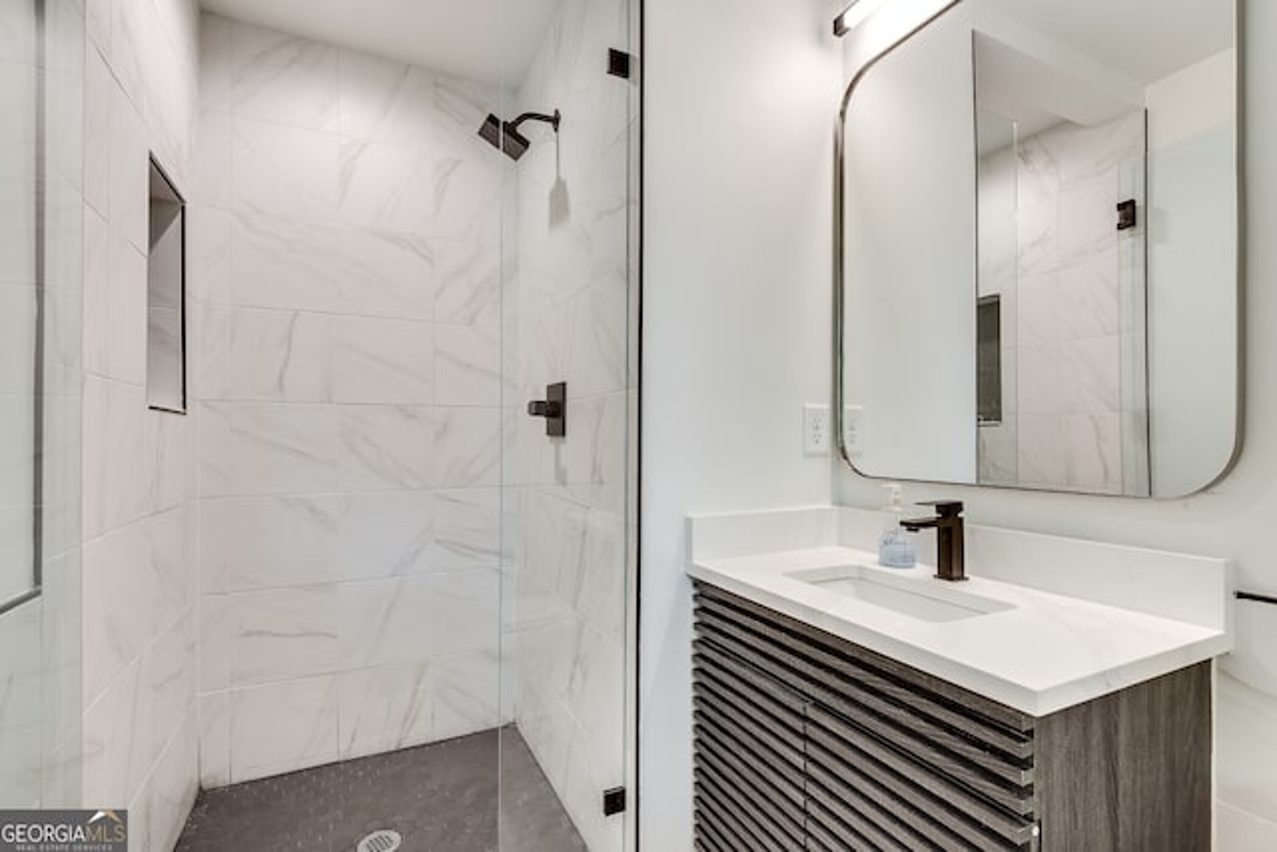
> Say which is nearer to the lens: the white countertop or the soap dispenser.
The white countertop.
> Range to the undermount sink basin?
1.4 metres.
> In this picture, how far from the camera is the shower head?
1.8 metres.
